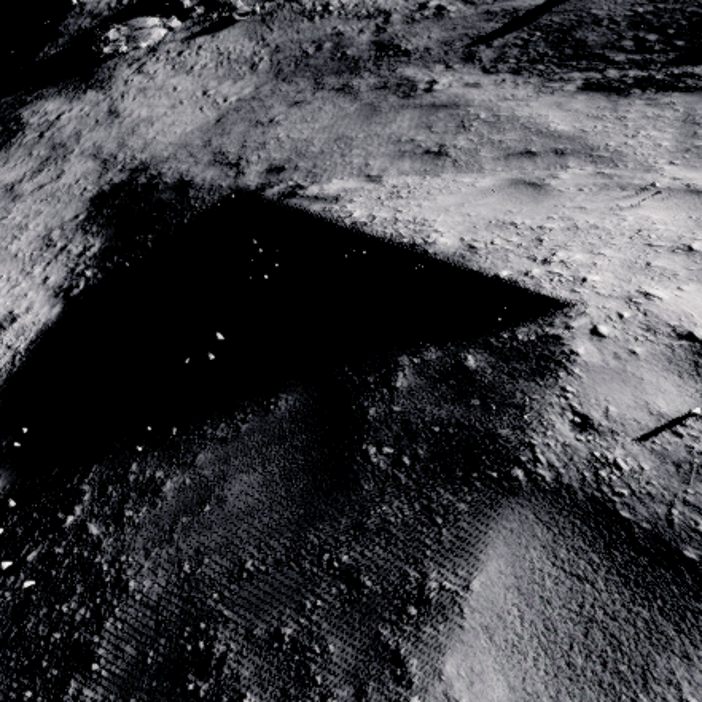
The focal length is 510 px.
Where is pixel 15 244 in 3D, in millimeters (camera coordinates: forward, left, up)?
(8855, 6283, 1987)

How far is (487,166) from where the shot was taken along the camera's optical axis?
277 inches

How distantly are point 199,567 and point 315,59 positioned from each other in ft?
50.8

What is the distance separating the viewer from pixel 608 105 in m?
7.95

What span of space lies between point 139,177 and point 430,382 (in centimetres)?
977

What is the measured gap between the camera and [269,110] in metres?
12.2

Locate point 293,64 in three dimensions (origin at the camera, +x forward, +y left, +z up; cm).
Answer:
(1498, 176, 831)

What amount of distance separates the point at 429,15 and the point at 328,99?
618 cm

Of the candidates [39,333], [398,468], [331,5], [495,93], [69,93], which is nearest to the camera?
[398,468]

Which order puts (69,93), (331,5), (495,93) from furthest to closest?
(331,5) > (69,93) > (495,93)

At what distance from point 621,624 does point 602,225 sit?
3429mm

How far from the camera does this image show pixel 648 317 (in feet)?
9.71

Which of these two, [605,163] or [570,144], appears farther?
[570,144]

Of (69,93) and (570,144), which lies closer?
(570,144)

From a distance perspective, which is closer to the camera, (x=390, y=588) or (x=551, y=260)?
(x=390, y=588)

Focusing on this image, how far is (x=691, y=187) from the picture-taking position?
5.12 meters

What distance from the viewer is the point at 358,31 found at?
51.8 ft

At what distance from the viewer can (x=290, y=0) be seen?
1920 cm

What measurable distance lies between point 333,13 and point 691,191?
16492 mm

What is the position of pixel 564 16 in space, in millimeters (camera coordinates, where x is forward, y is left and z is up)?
(12891, -4866, 7796)

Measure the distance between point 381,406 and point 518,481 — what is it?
3.22 feet

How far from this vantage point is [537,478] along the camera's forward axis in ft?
7.30

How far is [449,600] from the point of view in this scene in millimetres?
1880
